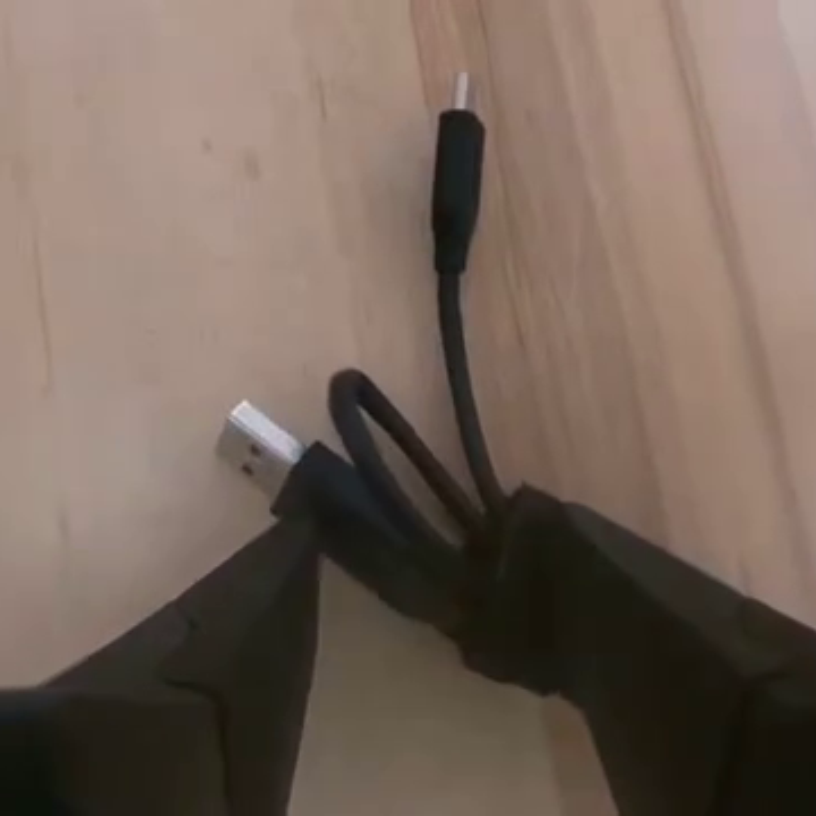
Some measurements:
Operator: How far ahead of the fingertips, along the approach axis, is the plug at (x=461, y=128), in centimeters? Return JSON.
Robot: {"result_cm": 2.3}
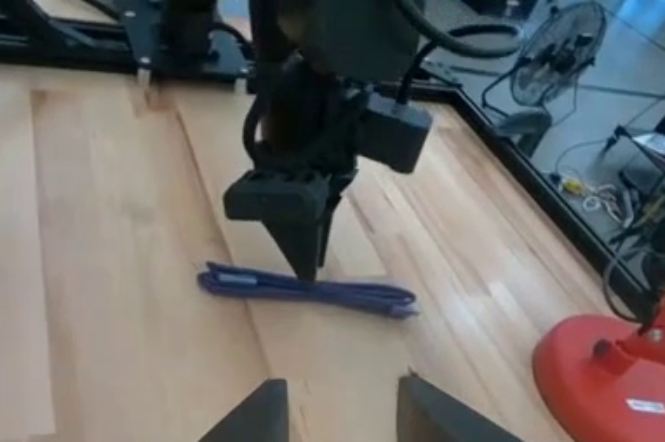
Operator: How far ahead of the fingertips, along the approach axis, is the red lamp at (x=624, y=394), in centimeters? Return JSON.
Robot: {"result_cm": 27.9}
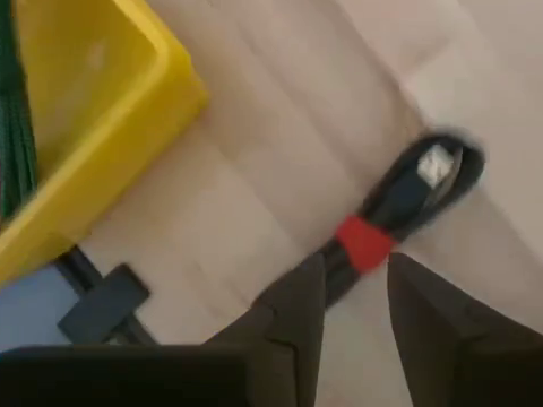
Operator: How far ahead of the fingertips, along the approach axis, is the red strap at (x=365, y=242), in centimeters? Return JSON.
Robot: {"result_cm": 5.7}
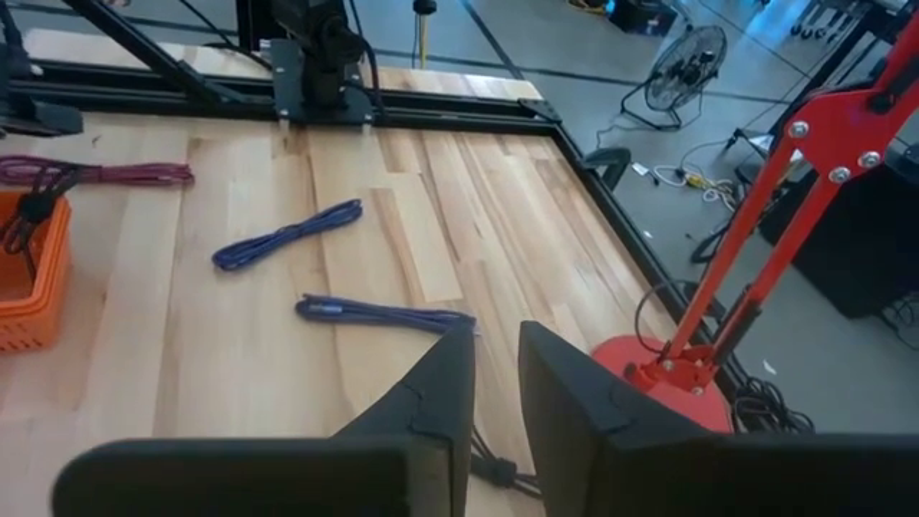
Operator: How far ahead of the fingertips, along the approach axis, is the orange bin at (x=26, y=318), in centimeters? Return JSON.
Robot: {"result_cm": 18.3}
